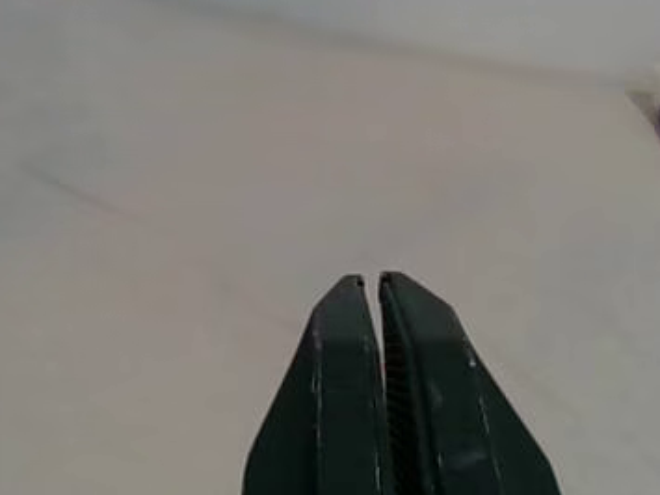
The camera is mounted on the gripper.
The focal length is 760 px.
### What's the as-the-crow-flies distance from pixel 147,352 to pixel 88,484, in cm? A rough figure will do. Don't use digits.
eleven centimetres

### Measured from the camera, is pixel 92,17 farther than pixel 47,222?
yep

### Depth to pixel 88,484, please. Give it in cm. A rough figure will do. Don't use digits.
forty-eight centimetres

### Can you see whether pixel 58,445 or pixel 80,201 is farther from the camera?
pixel 80,201

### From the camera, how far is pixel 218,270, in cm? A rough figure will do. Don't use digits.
sixty-four centimetres

